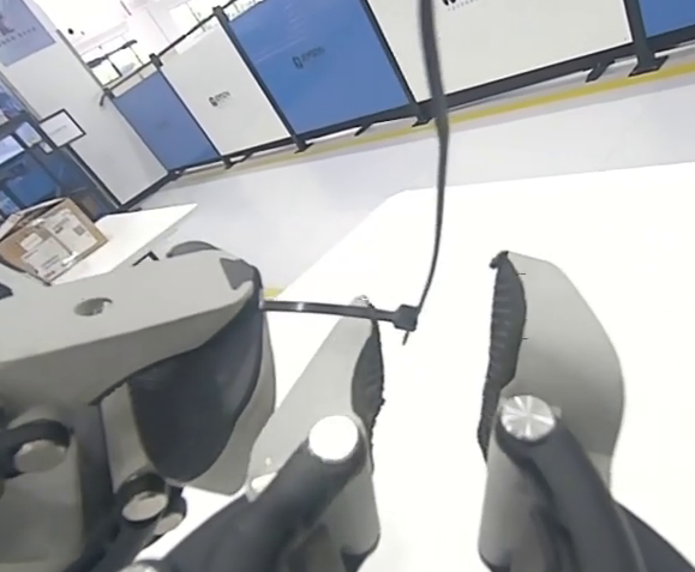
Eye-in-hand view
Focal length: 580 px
Q1. Tell me whether point column 209, row 151 is closer to the camera than point column 277, row 247.
(A) No
(B) Yes
A1. (A)

Q2. How far apart, point to point, are point column 209, row 151 and point column 313, row 168?
(A) 2.91 m
(B) 1.03 m
(C) 1.73 m
(D) 4.87 m
A2. (C)

Q3. Which is at less depth: point column 193, row 126 or point column 335, row 258?
(A) point column 193, row 126
(B) point column 335, row 258
A3. (B)

Q4. the depth at point column 205, row 188?
(A) 4.50 m
(B) 2.42 m
(C) 1.30 m
(D) 8.36 m
A4. (A)

Q5. please estimate depth for point column 151, row 94
(A) 15.64 m
(B) 10.56 m
(C) 4.81 m
(D) 7.13 m
A5. (C)

Q6. Tell me how far into the scene point column 313, row 168 sits, measured from the camera.
(A) 3.44 m
(B) 2.33 m
(C) 7.48 m
(D) 5.07 m
A6. (A)

Q7. Roughly how far is point column 193, row 126 from point column 335, row 258 in the actual scene?
(A) 4.41 m
(B) 16.84 m
(C) 32.92 m
(D) 8.62 m
A7. (A)

